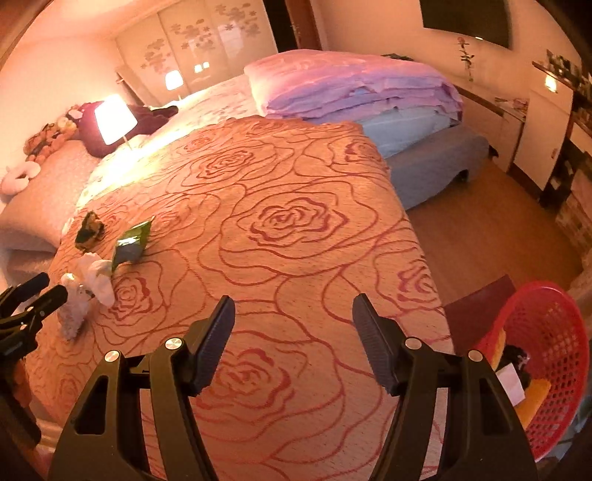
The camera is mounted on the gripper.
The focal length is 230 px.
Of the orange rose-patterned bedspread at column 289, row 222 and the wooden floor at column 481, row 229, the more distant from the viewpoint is the wooden floor.
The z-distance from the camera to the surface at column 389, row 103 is 65cm.
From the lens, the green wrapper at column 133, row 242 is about 19cm away.
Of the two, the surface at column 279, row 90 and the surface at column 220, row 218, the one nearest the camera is the surface at column 220, row 218.
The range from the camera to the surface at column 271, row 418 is 11cm.
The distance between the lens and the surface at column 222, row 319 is 10cm.
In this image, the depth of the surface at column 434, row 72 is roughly 60cm.
